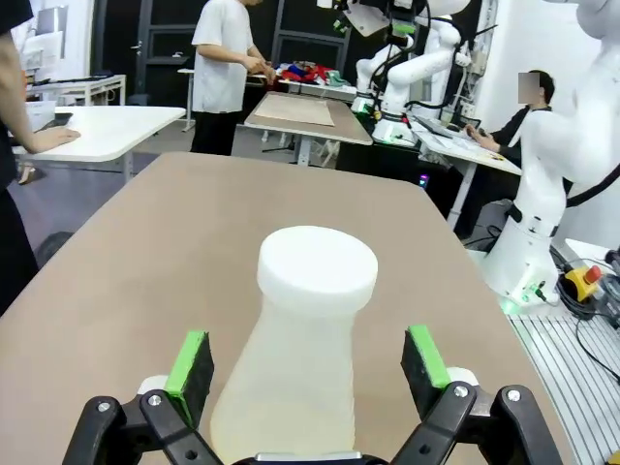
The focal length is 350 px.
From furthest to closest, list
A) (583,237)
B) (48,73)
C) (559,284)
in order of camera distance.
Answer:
(48,73) → (583,237) → (559,284)

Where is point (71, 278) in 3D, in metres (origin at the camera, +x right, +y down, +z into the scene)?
(-0.272, 0.046, 0.335)

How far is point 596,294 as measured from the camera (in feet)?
2.28

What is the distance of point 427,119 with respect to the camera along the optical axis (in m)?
2.29

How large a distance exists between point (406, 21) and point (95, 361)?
47.0 cm

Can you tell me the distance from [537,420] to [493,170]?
82.17 inches

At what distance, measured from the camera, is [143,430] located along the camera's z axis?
85 millimetres

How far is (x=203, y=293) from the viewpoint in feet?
1.18

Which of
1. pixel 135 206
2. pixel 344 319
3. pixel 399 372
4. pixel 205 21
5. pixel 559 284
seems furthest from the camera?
pixel 205 21

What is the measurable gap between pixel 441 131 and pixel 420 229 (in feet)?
5.34

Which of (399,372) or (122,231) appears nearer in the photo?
(399,372)

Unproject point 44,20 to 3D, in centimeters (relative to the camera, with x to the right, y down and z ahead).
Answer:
(-415.0, -340.8, 352.3)

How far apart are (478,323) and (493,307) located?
52 millimetres

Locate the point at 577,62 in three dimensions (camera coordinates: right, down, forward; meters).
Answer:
(2.289, -1.498, 2.065)

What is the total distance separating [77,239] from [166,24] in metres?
4.86

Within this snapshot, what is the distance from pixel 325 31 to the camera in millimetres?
3942

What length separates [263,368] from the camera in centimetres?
15.6

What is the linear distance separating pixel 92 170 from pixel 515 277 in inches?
135.05

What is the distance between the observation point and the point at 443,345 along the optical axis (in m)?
0.35

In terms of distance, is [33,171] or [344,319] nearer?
[344,319]

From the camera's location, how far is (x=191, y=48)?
410.1 centimetres

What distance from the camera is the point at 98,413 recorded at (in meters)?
0.08

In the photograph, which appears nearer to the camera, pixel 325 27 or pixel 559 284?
pixel 559 284
